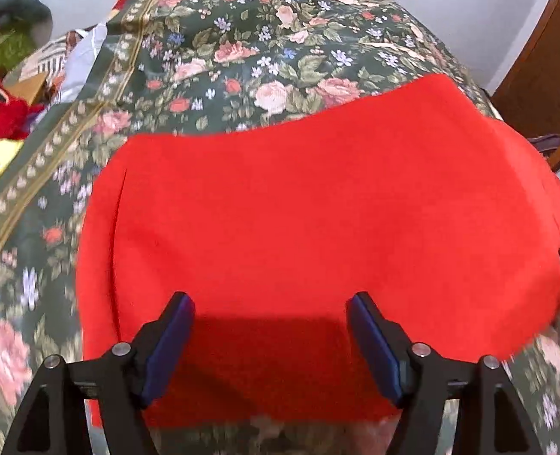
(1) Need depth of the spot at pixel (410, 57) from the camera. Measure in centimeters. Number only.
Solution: 26
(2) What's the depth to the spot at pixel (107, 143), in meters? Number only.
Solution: 0.23
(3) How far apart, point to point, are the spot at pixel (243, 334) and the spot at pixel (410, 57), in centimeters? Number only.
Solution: 35
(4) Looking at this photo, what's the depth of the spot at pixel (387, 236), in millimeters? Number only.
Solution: 141
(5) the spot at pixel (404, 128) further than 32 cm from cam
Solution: No
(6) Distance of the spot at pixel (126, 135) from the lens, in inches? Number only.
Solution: 10
